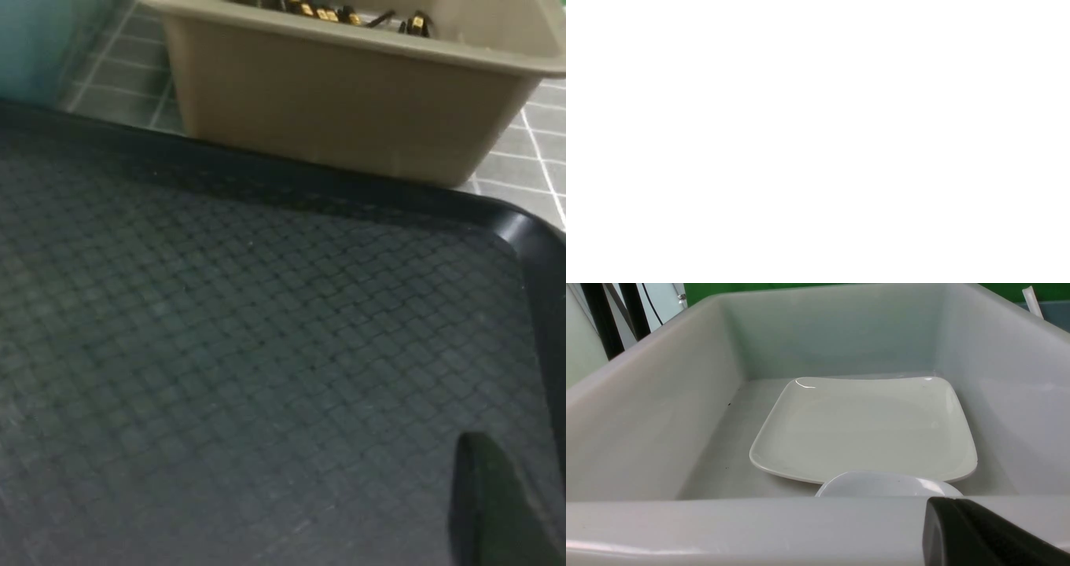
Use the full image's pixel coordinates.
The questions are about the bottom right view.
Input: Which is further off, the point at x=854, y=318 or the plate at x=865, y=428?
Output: The farther one is the point at x=854, y=318.
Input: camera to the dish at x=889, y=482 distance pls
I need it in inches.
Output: Roughly 12.6 inches.
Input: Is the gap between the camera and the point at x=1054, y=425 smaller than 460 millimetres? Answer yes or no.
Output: yes
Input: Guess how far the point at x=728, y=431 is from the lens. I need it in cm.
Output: That's 48.4 centimetres.
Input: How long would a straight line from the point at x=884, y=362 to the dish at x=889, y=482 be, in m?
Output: ~0.326 metres
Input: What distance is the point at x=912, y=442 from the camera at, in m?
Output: I'd estimate 0.425 metres.
